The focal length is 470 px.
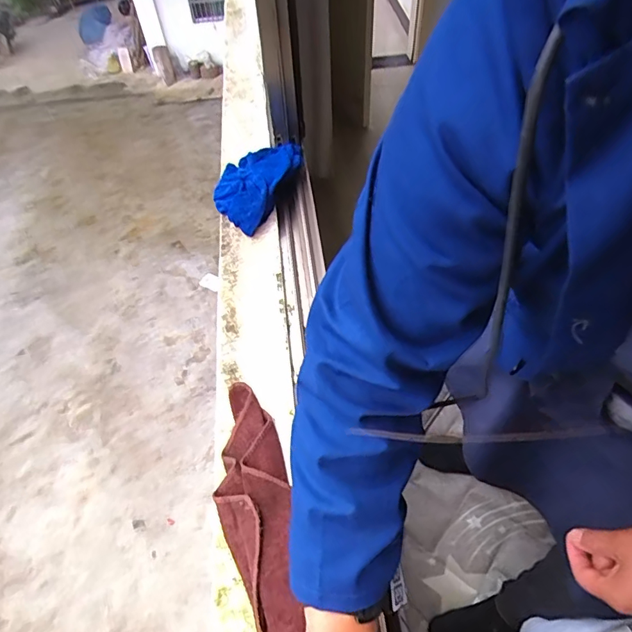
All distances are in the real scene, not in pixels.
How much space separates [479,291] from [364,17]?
2.059 metres

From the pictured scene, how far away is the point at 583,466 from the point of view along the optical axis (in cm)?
52.6

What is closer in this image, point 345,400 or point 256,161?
point 345,400

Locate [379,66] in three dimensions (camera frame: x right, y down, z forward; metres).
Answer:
(0.352, -1.378, 2.608)

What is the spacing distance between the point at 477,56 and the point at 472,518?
1004mm

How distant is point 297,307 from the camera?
0.698 metres

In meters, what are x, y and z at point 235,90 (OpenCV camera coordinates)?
(-0.184, -0.516, 1.074)

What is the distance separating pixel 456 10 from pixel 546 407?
1.394 feet

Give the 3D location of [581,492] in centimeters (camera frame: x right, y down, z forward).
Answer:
(31.5, 21.0, 55.9)

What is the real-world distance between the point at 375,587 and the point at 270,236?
576 millimetres

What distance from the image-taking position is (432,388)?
1.071 feet

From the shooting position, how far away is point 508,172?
20.6 cm

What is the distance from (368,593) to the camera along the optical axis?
355mm

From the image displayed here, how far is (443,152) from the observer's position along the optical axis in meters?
0.221

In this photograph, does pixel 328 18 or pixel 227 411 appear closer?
pixel 227 411

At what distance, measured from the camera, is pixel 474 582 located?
37.00 inches

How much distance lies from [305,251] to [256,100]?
1.542ft

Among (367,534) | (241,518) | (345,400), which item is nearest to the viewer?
(345,400)

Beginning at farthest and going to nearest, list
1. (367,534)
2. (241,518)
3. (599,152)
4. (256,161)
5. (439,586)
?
(439,586)
(256,161)
(241,518)
(367,534)
(599,152)

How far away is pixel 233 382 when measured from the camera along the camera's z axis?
0.632 meters

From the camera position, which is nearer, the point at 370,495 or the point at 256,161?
the point at 370,495

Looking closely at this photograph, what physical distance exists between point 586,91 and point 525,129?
0.023 m

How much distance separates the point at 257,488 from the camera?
520mm
